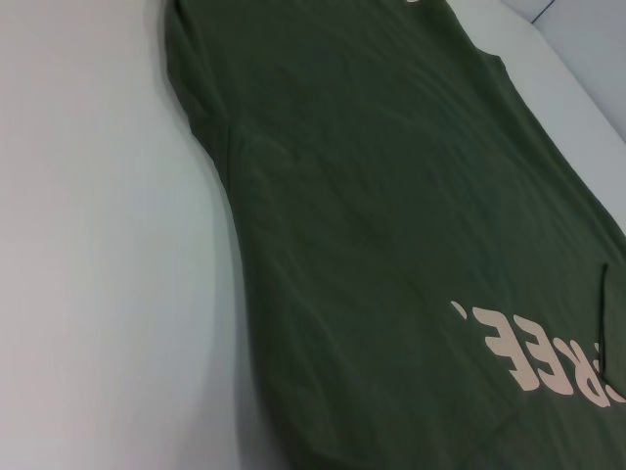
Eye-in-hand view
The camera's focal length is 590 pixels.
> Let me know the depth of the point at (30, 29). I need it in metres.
Roughly 0.295 metres.
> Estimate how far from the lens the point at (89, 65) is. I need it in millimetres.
About 305 millimetres from the camera.
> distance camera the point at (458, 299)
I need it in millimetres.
That's 367 millimetres.
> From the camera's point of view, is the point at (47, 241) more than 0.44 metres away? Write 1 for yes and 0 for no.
0
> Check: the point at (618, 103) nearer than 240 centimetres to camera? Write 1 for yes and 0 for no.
1
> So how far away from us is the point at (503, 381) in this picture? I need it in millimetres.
Somewhere near 342 millimetres.
